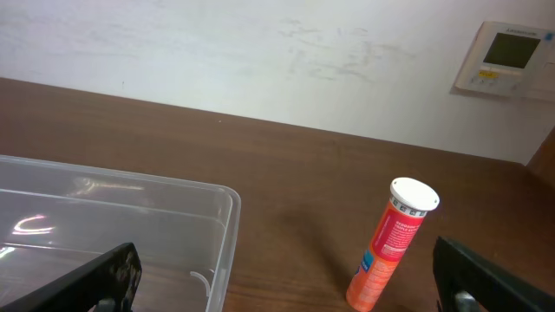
Input: distance camera the white cap
I need it in centimeters. Reply in plain English.
Output: About 20.6 centimeters.
Input: Would lining up on the white cap mean heading right?
Output: Yes.
